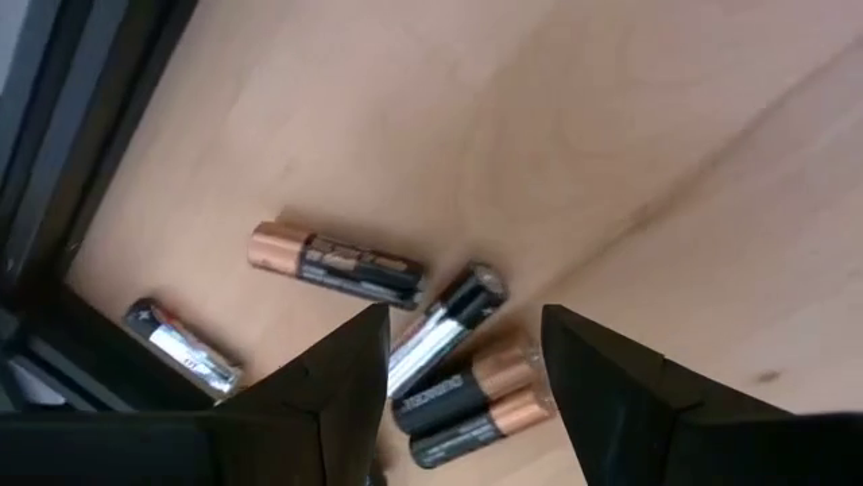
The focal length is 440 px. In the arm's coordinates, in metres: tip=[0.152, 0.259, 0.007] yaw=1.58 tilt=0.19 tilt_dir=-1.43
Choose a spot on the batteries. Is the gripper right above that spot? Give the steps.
Batteries: at (451, 392)
Going straight down, the gripper lands at: (478, 309)
Error right in the picture ~ -0.006 m
Error up in the picture ~ -0.027 m
Picture right, in the arm's axes = (cos(yaw), sin(yaw)) = (cos(1.58), sin(1.58)) = (-0.009, 1.000)
Picture up, in the arm's axes = (-sin(yaw), cos(yaw)) = (-1.000, -0.009)
Move = error right * picture right + error up * picture up = -0.006 * (-0.009, 1.000) + (-0.027) * (-1.000, -0.009) = (0.027, -0.006) m
Target = tip + move = (0.152, 0.259) + (0.027, -0.006) = (0.179, 0.253) m
Distance to move = sqrt(0.027**2 + (-0.006)**2) = 0.028 m
Lined up (within 0.02 m)? 0.028 >= 0.02, so no
